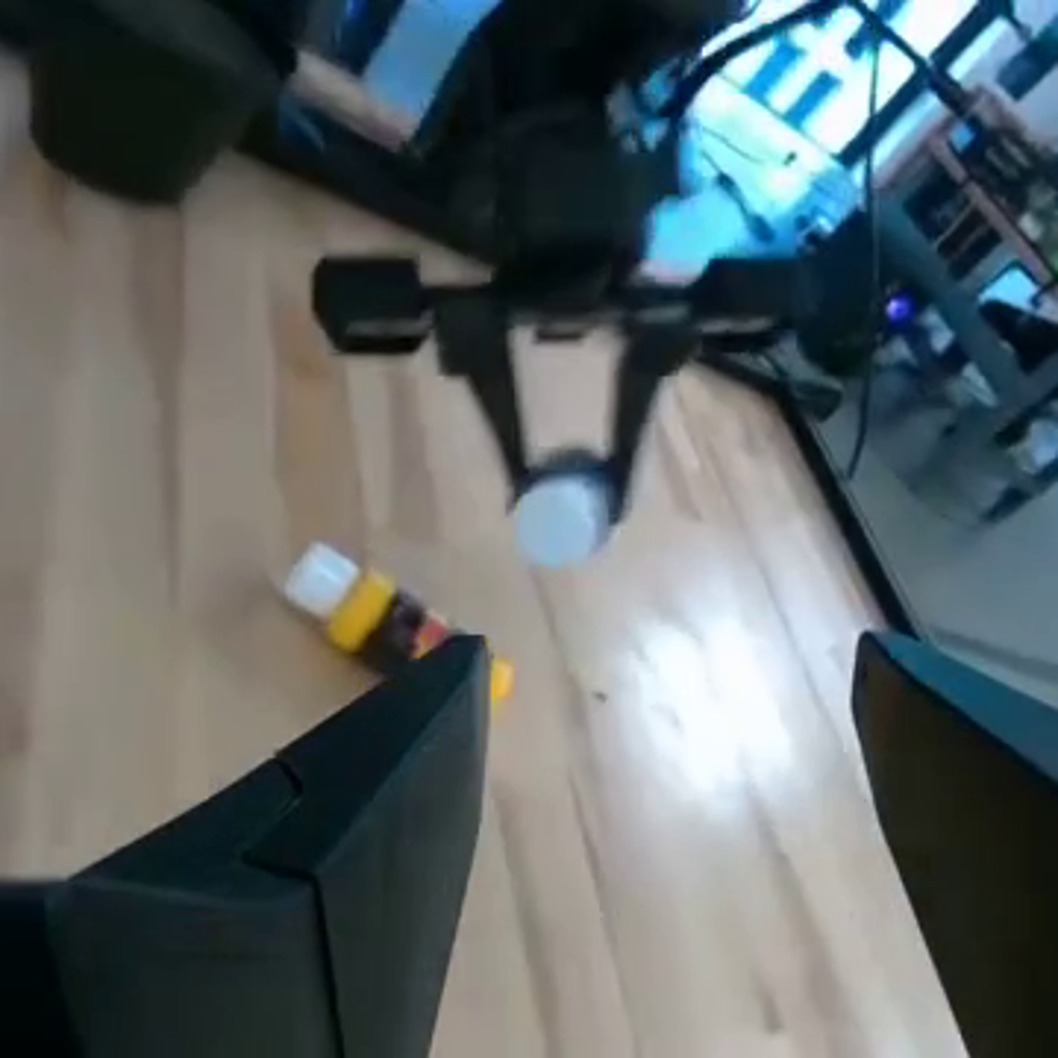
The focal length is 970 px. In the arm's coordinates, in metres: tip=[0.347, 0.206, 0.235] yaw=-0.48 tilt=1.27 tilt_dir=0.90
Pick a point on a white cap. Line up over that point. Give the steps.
White cap: at (565, 518)
Where the gripper would land: below the picture
Gap right in the picture: about 0.059 m
Gap up in the picture: about 0.209 m
Picture right, in the arm's axes = (cos(yaw), sin(yaw)) = (cos(-0.48), sin(-0.48)) = (0.887, -0.462)
Picture up, in the arm's axes = (-sin(yaw), cos(yaw)) = (0.462, 0.887)
Move = gap right * picture right + gap up * picture up = 0.059 * (0.887, -0.462) + 0.209 * (0.462, 0.887) = (0.149, 0.158) m
New position = tip + move = (0.347, 0.206) + (0.149, 0.158) = (0.496, 0.364) m
Distance to move = sqrt(0.149^2 + 0.158^2) = 0.217 m
Lined up before moving (within 0.02 m)? 0.217 >= 0.02, so no
